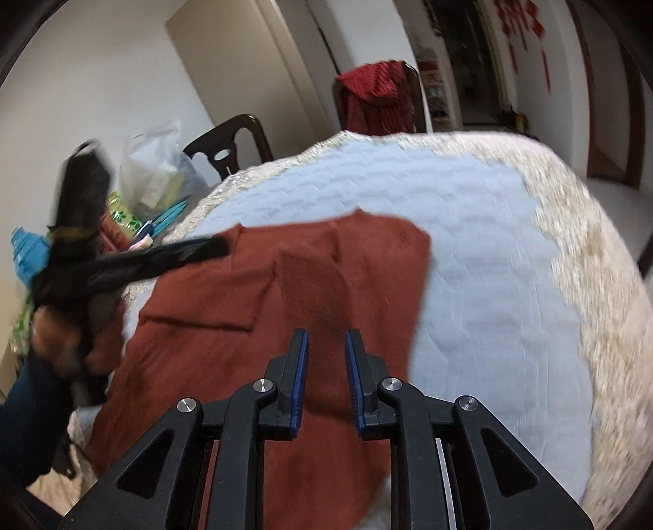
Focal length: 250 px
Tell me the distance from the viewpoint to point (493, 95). approximately 206.2 cm
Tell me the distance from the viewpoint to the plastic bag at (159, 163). approximately 68.9 cm
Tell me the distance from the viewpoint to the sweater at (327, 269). approximately 16.6 cm
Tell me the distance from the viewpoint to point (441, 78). approximately 195.1 cm
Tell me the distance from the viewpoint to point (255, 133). approximately 73.0 cm
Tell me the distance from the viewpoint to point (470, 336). approximately 14.0 cm
